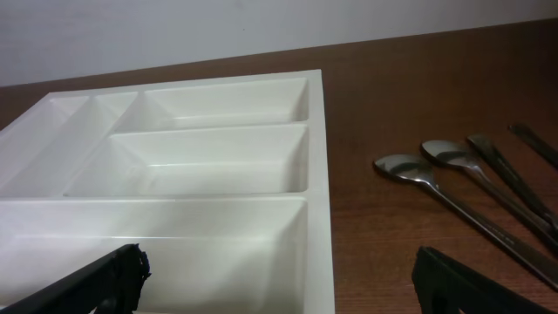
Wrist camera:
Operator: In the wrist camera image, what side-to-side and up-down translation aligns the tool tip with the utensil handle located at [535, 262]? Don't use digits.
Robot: twenty centimetres to the right, then ten centimetres down
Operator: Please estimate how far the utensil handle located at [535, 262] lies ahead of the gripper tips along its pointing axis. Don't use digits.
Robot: nine centimetres
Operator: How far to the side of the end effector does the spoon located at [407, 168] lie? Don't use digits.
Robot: fourteen centimetres to the right
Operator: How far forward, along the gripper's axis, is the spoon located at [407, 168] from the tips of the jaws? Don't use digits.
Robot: twenty centimetres
